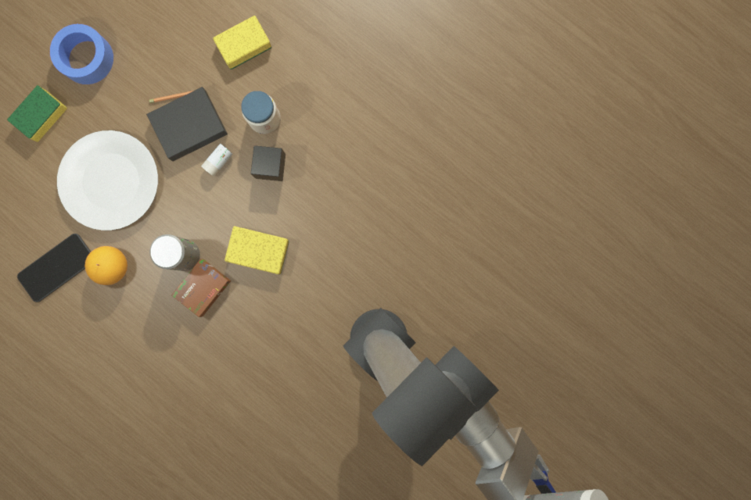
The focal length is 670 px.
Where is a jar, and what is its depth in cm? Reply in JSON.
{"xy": [260, 112], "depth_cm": 129.9}
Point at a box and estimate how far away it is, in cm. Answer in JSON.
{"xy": [201, 287], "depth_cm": 134.1}
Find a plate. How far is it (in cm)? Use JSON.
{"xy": [107, 180], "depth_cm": 138.1}
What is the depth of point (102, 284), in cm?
132.9
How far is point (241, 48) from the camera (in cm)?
136.6
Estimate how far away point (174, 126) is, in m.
1.357
